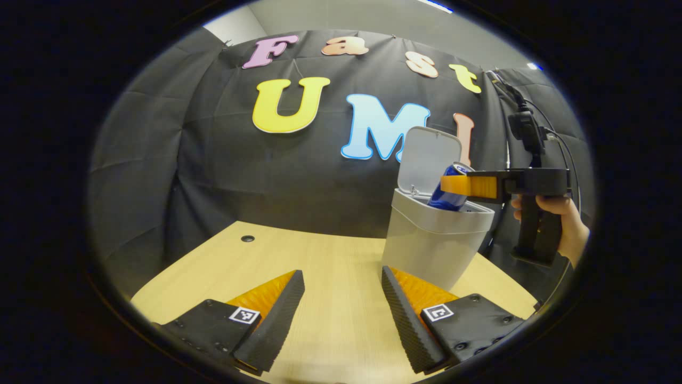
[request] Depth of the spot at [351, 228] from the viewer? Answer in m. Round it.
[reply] It's 0.79 m away.
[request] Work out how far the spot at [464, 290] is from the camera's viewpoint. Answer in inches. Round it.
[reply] 14 in, roughly.
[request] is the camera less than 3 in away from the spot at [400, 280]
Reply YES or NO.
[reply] NO
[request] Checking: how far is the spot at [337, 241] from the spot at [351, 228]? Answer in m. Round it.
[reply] Roughly 0.11 m in a straight line.
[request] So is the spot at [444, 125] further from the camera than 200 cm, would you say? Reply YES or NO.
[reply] NO
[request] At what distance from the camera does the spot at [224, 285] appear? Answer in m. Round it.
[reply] 0.32 m.
